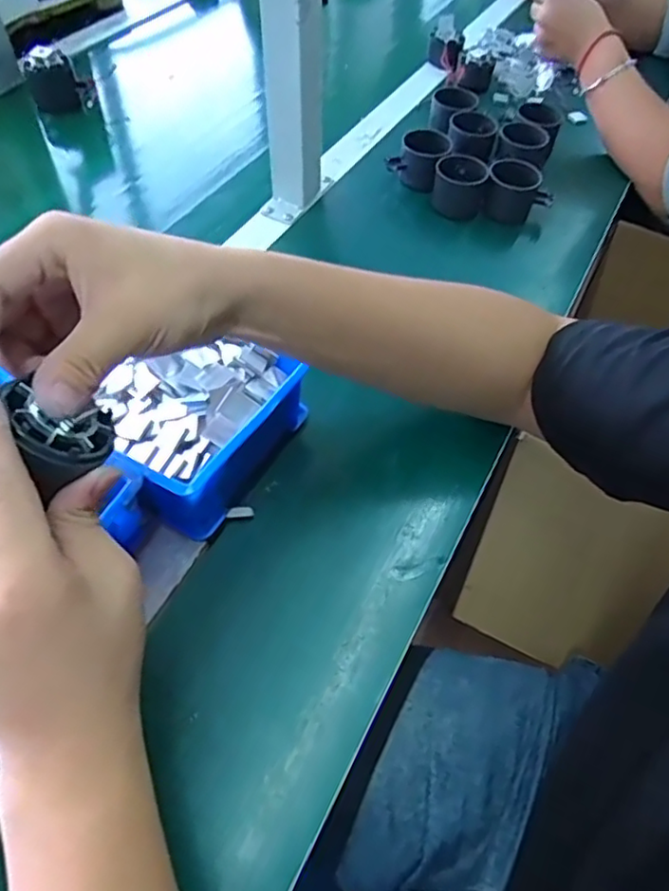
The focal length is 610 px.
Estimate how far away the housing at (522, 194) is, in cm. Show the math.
Edges: (484, 201), (553, 201)
Physical span ≈ 7.8 cm
Span in pixels = 553 - 484 = 69 px
Distance from the camera = focal length × physical span / span in pixels = 610 × 7.8 / 69 = 69.0 cm
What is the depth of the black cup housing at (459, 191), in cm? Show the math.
Edges: (459, 154), (459, 221)
Physical span ≈ 7.6 cm
Span in pixels = 221 - 154 = 67 px
Distance from the camera = focal length × physical span / span in pixels = 610 × 7.6 / 67 = 69.2 cm
